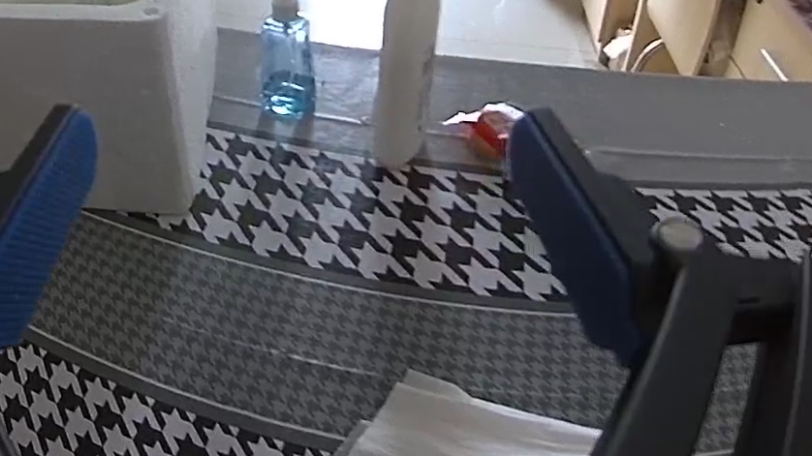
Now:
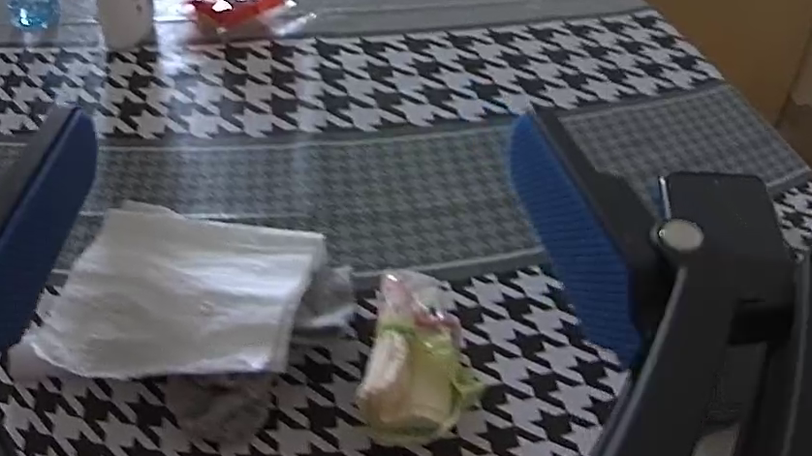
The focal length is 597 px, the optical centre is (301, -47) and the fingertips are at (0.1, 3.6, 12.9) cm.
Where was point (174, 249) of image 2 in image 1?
[464, 437]
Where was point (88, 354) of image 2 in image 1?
out of view
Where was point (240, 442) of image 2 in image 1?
out of view
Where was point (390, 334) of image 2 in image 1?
out of view
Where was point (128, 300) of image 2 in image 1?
out of view
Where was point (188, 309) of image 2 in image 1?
out of view
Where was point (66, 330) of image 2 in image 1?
out of view
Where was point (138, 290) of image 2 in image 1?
out of view
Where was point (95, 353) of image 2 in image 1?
out of view
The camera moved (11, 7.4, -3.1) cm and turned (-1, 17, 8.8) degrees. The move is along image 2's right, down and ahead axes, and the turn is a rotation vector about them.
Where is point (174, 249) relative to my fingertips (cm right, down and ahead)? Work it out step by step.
In image 1: (464, 437)
Lens distortion: too large to triangulate
Depth ~ 25.8 cm
Right of the camera ~ -6.1 cm
Down from the camera ~ 14.3 cm
Offset = (right, down, depth) - fingertips = (-6.1, 14.3, 25.8) - (0.1, 3.6, 12.9) = (-6.2, 10.7, 12.9) cm
If I closed now, would that point be between the fingertips? no
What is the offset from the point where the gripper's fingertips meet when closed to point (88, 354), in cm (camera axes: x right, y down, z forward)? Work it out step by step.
In image 1: out of view, so can't triangulate
Depth ~ 20.4 cm
Right of the camera ~ -9.3 cm
Down from the camera ~ 17.5 cm
Offset = (right, down, depth) - fingertips = (-9.3, 17.5, 20.4) - (0.1, 3.6, 12.9) = (-9.4, 13.9, 7.5) cm
If I closed now, would that point be between the fingertips? no
